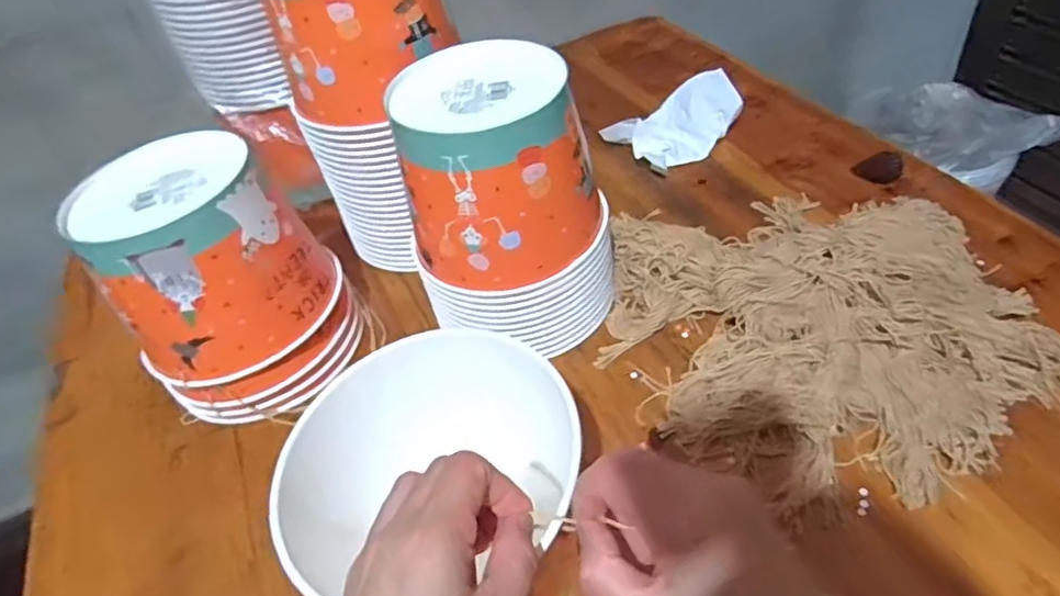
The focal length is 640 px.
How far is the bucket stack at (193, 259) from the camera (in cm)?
52.3
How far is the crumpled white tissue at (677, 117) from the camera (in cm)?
75.0
